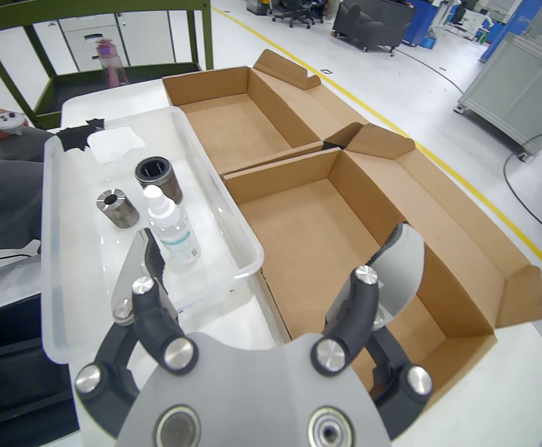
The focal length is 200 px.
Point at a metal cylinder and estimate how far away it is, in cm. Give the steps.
Position in the image: (117, 209)
Edge pixels: (103, 192), (134, 224)
Size in the image = √((134 - 103)² + (224 - 192)²) = 45 px
Actual size ≈ 6.2 cm
Depth = focal length · actual size / size in the image = 200 · 6.2 / 45 = 27.6 cm
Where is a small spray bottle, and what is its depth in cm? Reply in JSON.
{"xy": [173, 225], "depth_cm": 21.3}
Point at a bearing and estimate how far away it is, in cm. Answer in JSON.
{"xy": [158, 178], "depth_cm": 27.9}
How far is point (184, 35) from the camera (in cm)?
239.6
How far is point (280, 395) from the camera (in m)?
0.05
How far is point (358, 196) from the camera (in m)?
0.34
